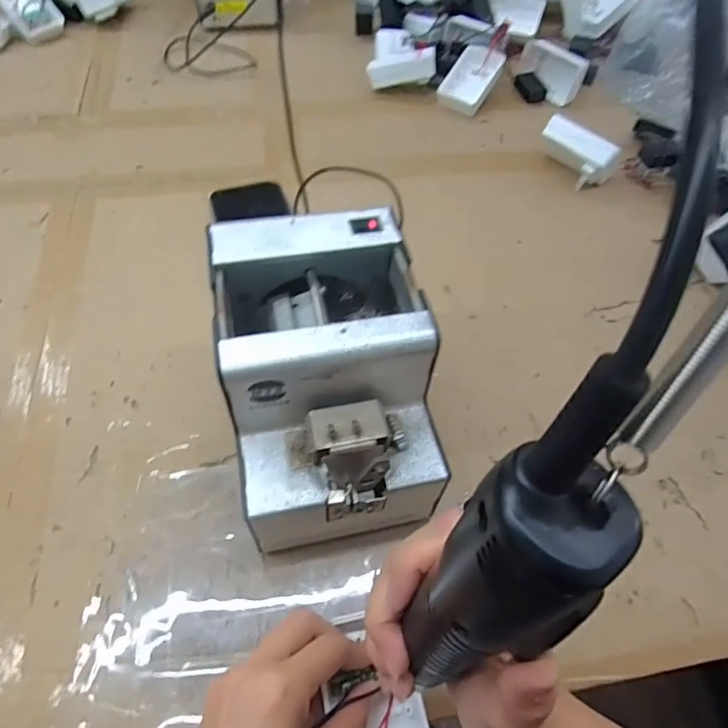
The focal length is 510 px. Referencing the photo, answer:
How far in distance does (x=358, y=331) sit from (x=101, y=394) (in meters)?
0.252

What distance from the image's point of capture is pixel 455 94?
26.72 inches

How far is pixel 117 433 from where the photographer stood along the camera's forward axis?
1.317 ft

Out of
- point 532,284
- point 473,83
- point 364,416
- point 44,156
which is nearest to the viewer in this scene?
point 364,416

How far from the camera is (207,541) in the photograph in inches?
14.06

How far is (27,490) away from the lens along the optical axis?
0.374m

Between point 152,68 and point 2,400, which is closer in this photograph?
point 2,400

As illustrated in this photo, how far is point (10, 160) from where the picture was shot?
0.584 meters

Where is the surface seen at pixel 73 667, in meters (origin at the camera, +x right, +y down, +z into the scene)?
(-0.178, 0.186, 0.314)

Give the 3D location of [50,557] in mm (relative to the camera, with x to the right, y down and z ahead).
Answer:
(-214, 132, 350)

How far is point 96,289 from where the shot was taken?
1.607ft

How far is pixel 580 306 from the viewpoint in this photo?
506 millimetres

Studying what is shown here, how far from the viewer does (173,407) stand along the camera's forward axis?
417 mm

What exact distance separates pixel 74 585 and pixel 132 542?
4.1cm

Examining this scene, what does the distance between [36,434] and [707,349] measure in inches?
17.39

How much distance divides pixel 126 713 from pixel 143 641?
0.038 m

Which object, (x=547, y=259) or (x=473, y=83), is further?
(x=473, y=83)

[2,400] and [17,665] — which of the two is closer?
[17,665]

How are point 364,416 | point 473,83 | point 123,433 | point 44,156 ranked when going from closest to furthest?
point 364,416 < point 123,433 < point 44,156 < point 473,83

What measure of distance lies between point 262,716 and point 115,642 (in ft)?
0.452

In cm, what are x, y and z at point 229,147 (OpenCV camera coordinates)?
(-16.2, -26.0, 61.7)

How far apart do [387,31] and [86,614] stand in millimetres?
814

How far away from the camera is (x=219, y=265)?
316mm
